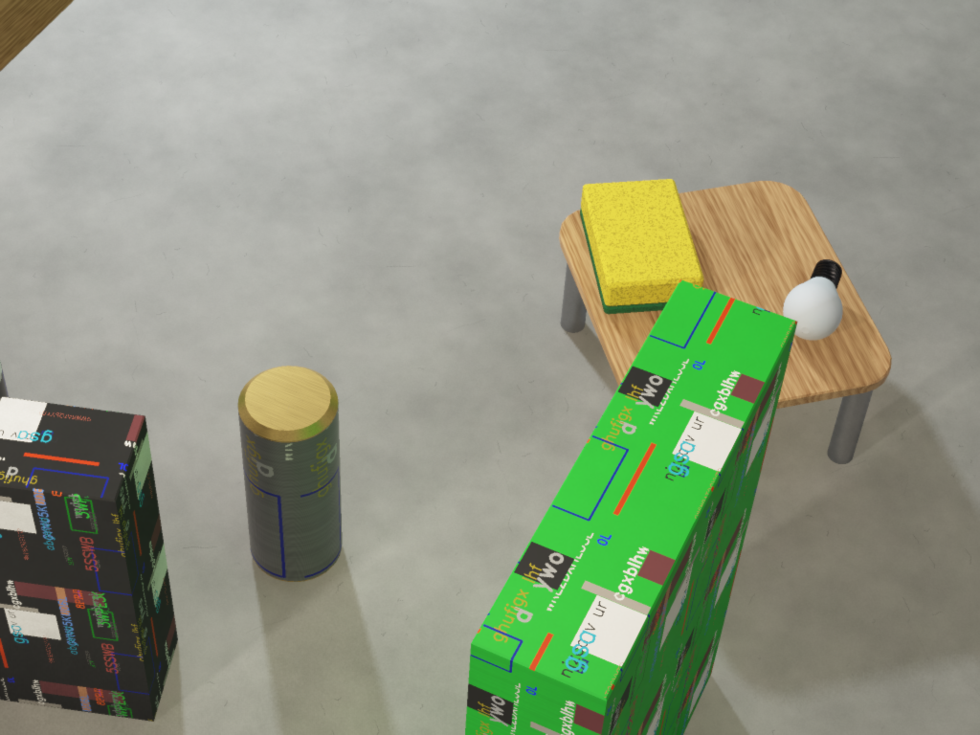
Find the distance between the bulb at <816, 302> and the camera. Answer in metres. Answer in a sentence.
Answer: The camera is separated from the bulb at <816, 302> by 1.060 m.
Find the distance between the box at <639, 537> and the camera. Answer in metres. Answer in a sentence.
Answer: The camera is separated from the box at <639, 537> by 0.731 m.
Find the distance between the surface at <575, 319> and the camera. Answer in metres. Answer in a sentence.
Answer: The camera is separated from the surface at <575, 319> by 1.189 m.
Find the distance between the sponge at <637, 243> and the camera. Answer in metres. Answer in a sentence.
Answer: The camera is separated from the sponge at <637, 243> by 1.095 m.
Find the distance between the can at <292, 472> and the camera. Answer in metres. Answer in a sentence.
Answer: The camera is separated from the can at <292, 472> by 0.979 m.
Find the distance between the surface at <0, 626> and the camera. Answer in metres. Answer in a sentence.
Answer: The camera is separated from the surface at <0, 626> by 0.942 m.
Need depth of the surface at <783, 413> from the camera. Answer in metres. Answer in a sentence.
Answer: In camera coordinates, the surface at <783, 413> has a depth of 1.160 m.
